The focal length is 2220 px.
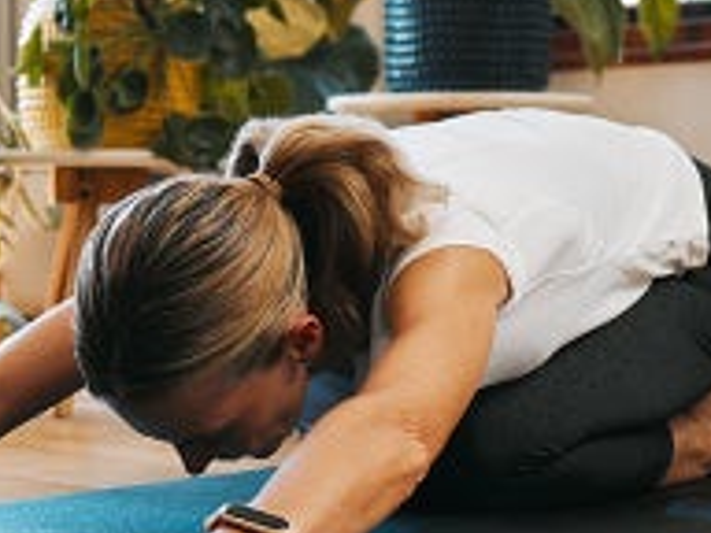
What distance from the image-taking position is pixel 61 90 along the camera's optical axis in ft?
12.1

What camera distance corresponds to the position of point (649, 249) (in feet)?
7.58

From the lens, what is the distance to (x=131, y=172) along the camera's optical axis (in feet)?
12.1

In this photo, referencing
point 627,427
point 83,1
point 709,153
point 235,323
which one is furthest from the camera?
point 709,153

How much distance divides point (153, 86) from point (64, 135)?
0.17 m

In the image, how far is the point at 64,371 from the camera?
6.15 ft

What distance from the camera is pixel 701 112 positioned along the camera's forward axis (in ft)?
14.9

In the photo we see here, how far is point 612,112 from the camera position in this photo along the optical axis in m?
4.73

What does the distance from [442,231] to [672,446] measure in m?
0.71

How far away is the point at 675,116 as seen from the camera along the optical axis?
15.0 feet

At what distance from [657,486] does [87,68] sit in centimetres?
150

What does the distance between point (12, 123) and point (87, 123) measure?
0.49 m

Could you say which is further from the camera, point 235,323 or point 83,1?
point 83,1

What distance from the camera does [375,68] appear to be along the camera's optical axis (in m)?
4.04

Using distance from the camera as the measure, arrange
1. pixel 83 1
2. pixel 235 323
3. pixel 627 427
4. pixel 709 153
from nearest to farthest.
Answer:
1. pixel 235 323
2. pixel 627 427
3. pixel 83 1
4. pixel 709 153

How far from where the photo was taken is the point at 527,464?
220cm

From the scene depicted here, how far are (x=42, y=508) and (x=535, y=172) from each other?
604mm

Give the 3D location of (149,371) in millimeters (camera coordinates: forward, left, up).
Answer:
(1537, 143, -73)

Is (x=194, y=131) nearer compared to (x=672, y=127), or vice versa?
(x=194, y=131)

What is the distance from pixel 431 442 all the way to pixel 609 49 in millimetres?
2218

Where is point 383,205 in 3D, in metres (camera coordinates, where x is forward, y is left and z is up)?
(1.77, -0.02, 0.05)

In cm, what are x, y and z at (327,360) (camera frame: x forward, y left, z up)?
(181, 2, -8)
